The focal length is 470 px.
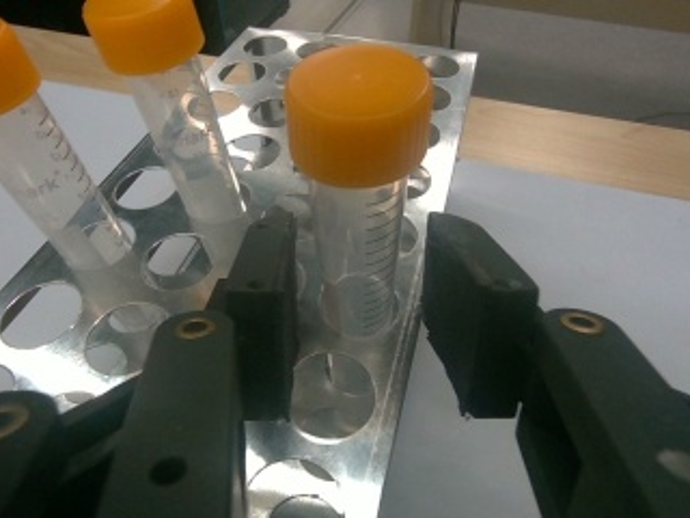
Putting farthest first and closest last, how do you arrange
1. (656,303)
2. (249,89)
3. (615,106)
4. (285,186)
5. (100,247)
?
(615,106) → (656,303) → (249,89) → (285,186) → (100,247)

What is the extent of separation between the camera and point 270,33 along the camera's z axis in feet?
0.663

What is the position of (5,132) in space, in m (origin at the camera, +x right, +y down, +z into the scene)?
(-0.063, -0.024, 0.084)

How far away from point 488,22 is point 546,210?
2021 mm

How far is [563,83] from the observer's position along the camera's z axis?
5.367ft

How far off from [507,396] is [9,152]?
0.332 feet

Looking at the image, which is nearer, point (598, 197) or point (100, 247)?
point (100, 247)

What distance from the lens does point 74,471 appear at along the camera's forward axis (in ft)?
0.168

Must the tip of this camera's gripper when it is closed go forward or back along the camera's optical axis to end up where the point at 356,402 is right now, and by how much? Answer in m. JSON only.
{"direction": "back", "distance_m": 0.026}

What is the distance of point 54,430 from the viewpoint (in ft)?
0.161

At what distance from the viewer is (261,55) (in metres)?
0.201

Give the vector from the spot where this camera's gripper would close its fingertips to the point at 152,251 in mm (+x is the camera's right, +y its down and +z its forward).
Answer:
(-55, -8, 9)

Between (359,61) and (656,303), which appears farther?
(656,303)

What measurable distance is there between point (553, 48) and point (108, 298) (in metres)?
2.053

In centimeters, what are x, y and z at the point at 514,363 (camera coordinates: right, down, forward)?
(2.6, 1.6, 7.3)

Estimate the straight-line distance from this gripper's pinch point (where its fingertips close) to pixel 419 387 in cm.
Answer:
7.9

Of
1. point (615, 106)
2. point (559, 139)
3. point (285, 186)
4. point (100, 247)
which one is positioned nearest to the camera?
point (100, 247)

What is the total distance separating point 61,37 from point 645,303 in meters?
0.487

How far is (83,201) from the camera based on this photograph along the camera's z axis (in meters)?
0.105

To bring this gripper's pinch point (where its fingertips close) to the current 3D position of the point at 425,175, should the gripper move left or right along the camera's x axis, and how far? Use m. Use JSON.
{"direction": "right", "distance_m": 0.020}

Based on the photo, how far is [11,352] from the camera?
10.1 centimetres

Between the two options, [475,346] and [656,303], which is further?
[656,303]

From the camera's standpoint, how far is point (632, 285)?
0.683ft

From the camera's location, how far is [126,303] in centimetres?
11.0

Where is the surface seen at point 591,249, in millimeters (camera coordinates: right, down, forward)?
(115, -5, 222)

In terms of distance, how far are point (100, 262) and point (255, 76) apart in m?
0.107

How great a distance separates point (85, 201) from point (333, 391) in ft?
0.233
